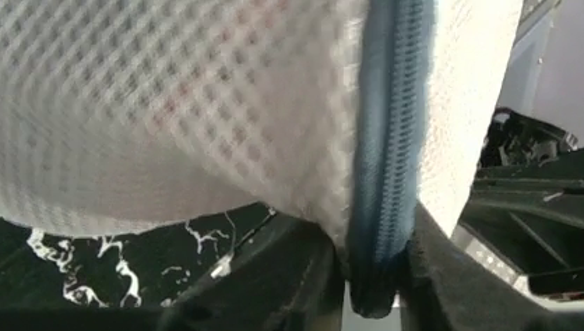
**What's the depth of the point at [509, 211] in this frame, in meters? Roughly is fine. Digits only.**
0.24

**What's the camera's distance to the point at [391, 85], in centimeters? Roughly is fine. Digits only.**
10

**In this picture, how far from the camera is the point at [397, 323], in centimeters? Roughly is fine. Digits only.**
75

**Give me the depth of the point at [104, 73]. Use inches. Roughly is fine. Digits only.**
5

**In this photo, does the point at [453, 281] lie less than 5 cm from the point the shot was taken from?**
Nope

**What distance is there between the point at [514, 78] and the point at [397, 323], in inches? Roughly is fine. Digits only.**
13

